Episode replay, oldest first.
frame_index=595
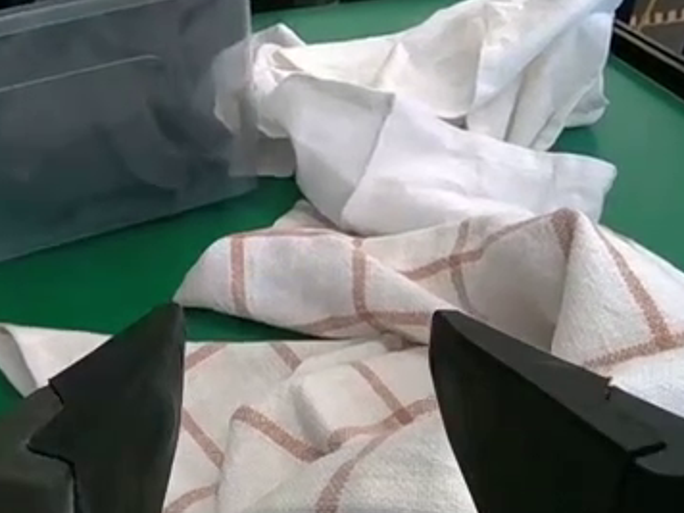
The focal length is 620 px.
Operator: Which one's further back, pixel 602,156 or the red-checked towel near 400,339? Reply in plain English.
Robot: That's pixel 602,156.
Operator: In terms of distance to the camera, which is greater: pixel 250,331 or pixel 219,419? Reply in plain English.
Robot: The more distant is pixel 250,331.
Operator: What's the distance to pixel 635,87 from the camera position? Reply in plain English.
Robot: The depth is 54.7 centimeters.
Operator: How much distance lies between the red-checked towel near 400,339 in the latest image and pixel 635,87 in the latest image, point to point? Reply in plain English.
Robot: Looks like 37.4 centimeters.
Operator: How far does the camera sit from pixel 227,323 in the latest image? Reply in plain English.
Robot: 32.0 centimeters, roughly.
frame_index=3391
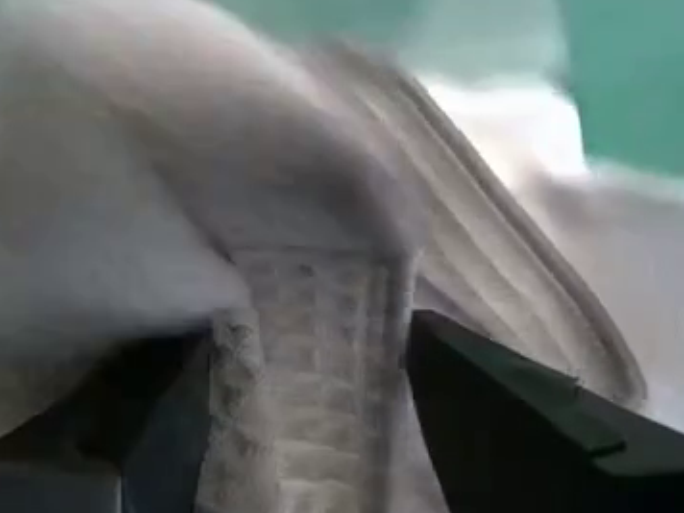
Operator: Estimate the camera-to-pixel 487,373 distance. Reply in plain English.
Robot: I'd say 8.4 centimeters.
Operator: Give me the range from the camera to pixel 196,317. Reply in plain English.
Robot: Depth: 9.9 centimeters.
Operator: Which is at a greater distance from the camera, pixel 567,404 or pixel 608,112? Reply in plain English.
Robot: I think pixel 608,112.
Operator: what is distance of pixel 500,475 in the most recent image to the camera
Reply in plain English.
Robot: Roughly 8.0 centimeters.
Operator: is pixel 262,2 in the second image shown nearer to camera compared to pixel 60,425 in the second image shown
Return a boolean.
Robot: false
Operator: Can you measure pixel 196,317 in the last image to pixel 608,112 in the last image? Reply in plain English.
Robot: Close to 20.9 centimeters.
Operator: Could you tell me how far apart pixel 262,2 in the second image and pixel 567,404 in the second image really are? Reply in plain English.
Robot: About 17.9 centimeters, straight-line.
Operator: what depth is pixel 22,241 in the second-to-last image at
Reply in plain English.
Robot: Close to 36.0 centimeters.
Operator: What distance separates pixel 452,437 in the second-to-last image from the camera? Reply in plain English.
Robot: Pixel 452,437 in the second-to-last image sits about 10.3 centimeters away.
